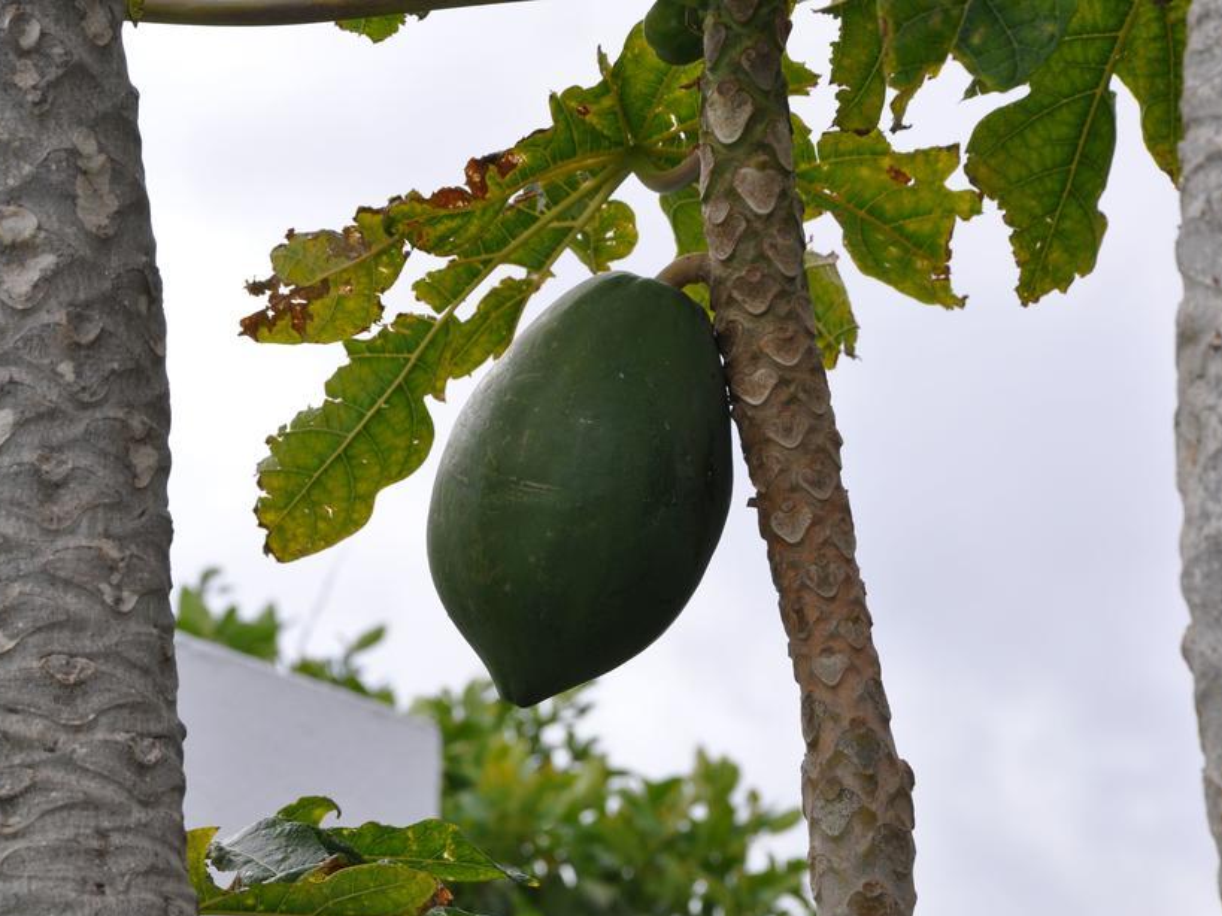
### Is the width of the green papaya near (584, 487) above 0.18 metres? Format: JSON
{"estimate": false}

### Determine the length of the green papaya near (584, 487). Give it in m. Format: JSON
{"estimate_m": 0.22}

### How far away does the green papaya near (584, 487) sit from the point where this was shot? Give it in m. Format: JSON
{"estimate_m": 1.41}

